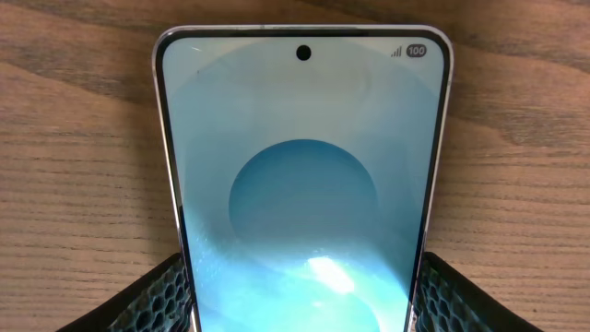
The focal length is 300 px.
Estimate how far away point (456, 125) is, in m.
0.084
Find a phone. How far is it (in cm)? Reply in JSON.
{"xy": [304, 105], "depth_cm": 7.5}
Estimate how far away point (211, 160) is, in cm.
8.0
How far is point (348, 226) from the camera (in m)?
0.086
